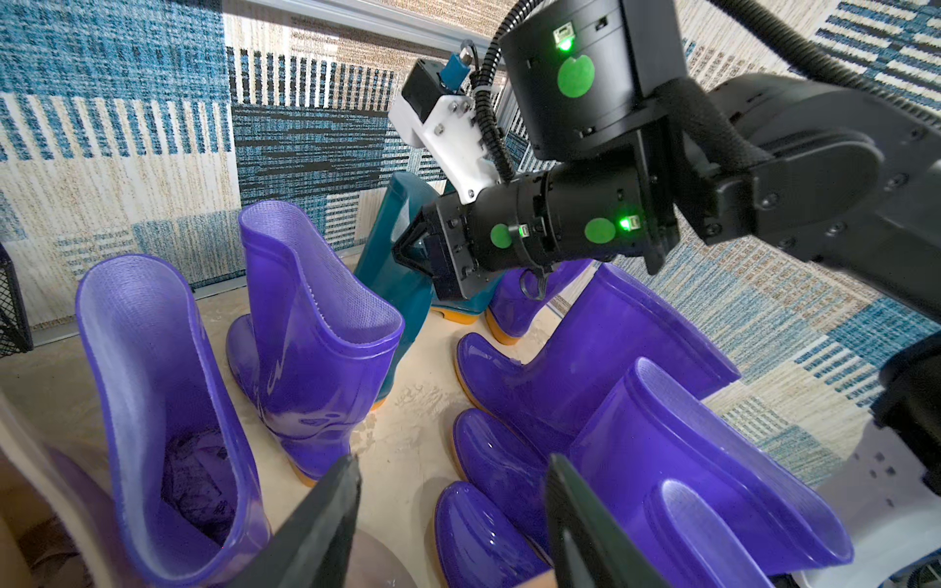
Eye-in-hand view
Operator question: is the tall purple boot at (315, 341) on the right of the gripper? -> No
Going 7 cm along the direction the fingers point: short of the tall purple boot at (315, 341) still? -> Yes
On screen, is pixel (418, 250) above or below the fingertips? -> Above
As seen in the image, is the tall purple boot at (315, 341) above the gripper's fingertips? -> Yes
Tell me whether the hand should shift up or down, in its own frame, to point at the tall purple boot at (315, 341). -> Down
